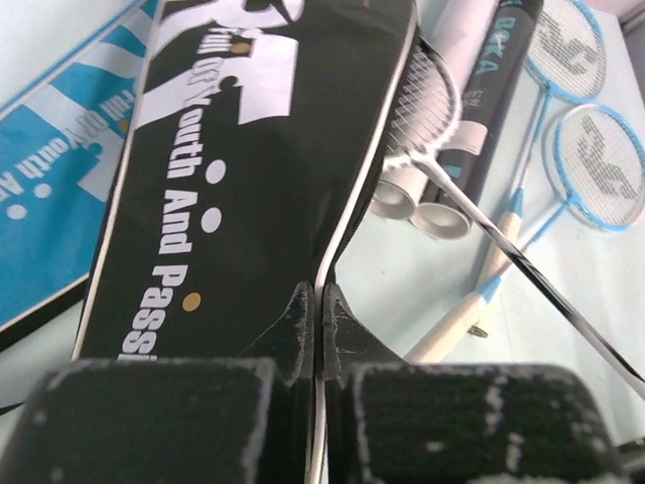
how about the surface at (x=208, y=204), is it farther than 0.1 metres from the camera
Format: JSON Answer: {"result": true}
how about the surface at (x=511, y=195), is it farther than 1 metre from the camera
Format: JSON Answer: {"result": false}
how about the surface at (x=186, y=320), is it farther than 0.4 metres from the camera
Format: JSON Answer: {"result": false}
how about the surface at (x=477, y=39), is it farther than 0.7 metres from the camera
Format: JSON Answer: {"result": false}
